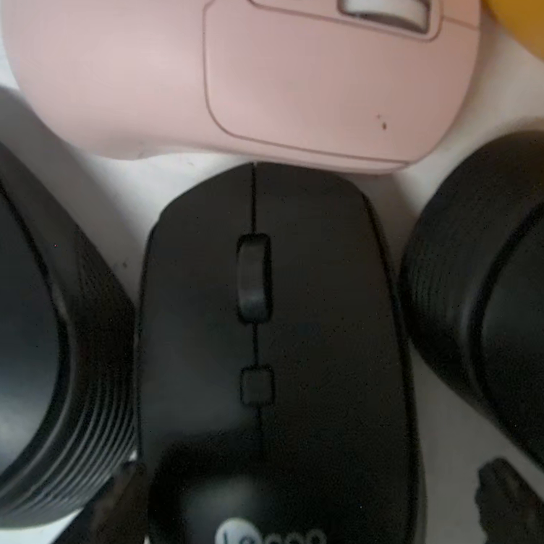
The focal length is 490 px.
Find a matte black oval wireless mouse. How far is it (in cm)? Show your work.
Pixel: (272, 349)
Opposite edges: (139, 414), (414, 398)
Size in pixels = sqrt((414 - 139)^2 + (414 - 398)^2) = 275 px
Physical size: about 5.5 cm
Distance from the camera = focal length * physical size / size in pixels = 490 * 5.5 / 275 = 9.8 cm
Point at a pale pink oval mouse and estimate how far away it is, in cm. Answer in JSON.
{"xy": [244, 12], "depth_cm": 8.8}
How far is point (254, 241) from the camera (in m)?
0.101
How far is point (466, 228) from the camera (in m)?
0.096
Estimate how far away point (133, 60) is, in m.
0.091
